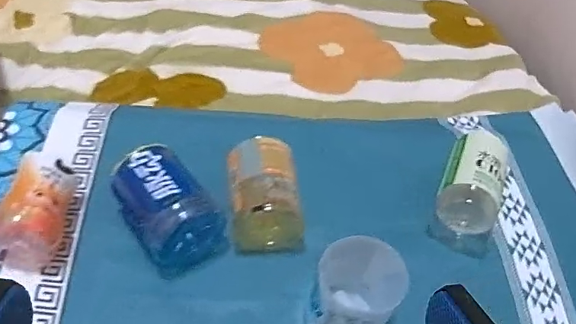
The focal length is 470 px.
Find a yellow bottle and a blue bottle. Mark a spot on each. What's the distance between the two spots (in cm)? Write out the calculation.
Yellow bottle: at (266, 204), depth ≈ 35.5 cm
Blue bottle: at (168, 211), depth ≈ 34.4 cm
Difference in the image plane ≈ 7.3 cm
Depth difference = 35.5 - 34.4 = 1.1 cm
Total distance = sqrt(difference in the image plane^2 + depth difference^2) = sqrt(7.3^2 + 1.1^2) = 7.4 cm
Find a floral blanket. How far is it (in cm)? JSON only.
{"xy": [262, 26], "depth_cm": 96.6}
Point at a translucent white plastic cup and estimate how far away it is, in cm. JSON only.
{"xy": [350, 308], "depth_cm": 27.9}
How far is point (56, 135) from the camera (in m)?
0.473
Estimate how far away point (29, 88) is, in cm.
81.8
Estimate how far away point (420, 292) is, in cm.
36.5
